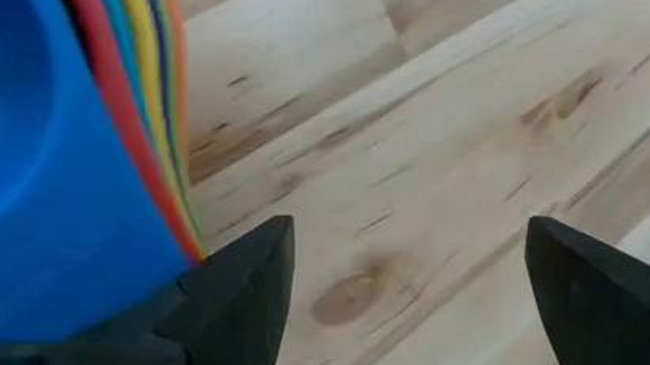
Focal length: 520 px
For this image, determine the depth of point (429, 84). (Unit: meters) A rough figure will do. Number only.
0.19

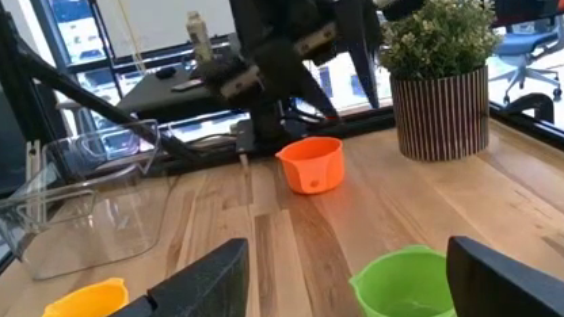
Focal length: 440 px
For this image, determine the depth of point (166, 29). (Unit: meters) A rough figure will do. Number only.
3.24

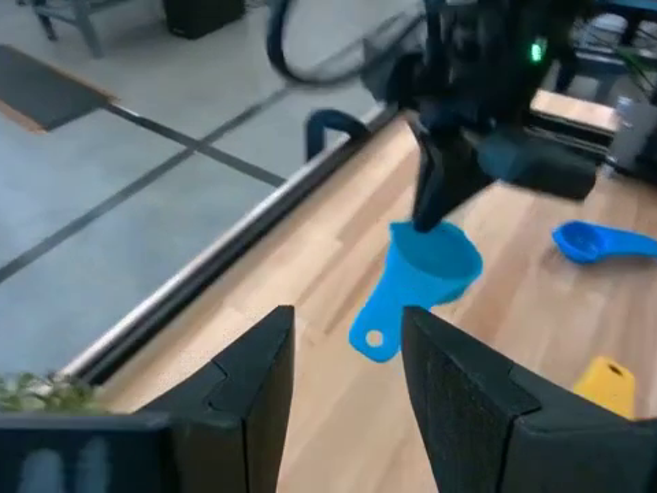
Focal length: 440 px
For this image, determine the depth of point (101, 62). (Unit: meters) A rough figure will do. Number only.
2.95

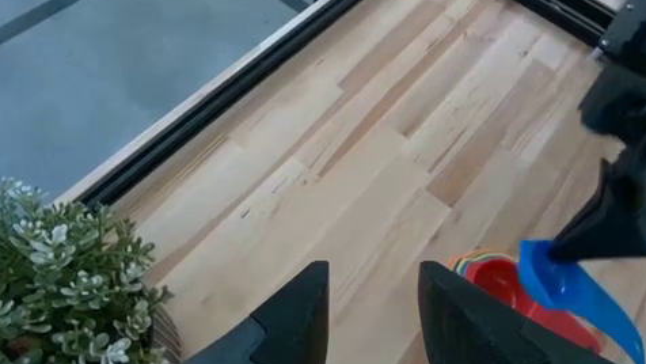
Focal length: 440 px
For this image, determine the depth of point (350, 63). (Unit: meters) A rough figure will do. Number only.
0.58

